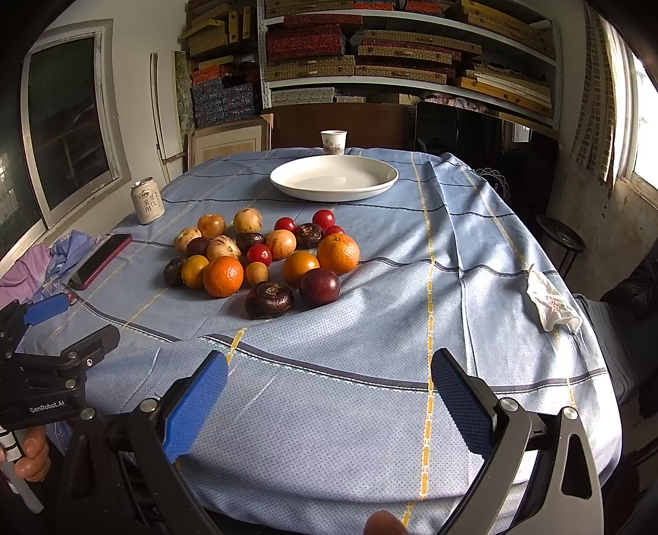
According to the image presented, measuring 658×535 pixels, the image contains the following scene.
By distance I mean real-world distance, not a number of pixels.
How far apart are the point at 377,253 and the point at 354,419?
21.6cm

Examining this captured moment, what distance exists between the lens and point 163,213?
1.479 ft

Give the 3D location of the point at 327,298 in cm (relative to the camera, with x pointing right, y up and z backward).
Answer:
(-0.3, -1.6, -23.1)

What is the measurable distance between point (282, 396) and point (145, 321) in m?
0.18

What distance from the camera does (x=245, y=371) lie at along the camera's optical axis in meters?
0.18

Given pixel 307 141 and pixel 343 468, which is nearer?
pixel 343 468

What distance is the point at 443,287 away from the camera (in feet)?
0.87

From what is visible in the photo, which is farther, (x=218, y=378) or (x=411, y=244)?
(x=411, y=244)

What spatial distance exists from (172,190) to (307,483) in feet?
2.31

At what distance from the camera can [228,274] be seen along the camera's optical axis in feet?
0.80

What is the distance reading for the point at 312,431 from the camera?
146mm

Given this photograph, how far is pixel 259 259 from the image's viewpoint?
11.12 inches

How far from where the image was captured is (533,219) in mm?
1190

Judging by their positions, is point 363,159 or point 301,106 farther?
point 301,106

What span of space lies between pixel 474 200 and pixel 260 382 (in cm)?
49.3

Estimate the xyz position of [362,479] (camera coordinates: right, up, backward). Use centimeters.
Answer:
(2.0, -12.2, -12.0)

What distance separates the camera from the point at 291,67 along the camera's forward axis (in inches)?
43.01
